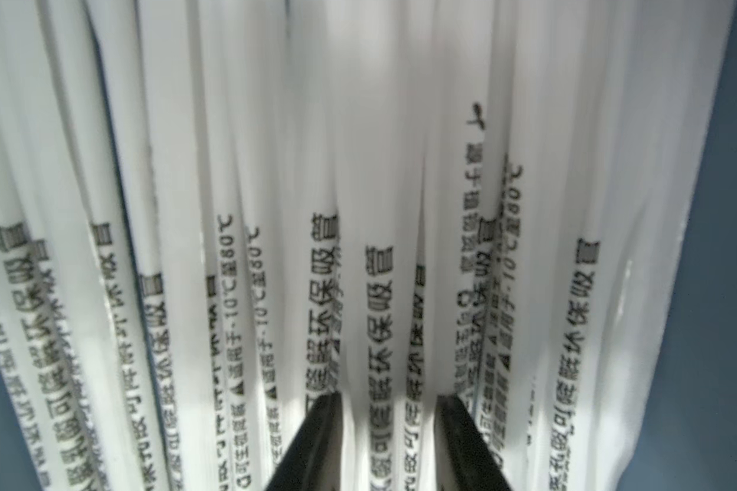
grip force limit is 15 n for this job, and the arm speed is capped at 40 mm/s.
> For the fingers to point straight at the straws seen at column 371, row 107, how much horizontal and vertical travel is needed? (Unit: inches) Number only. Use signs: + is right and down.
[-0.3, -2.6]
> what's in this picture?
a close-up of a bunch of white wrapped straws with dark chinese printing, with two black gripper tips at the bottom edge and a blue surface behind.
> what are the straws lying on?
they're on a plain blue surface.
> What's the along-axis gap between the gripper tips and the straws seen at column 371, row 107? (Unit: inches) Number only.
0.6
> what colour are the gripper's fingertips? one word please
black
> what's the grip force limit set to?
the grip force limit is 15 n.
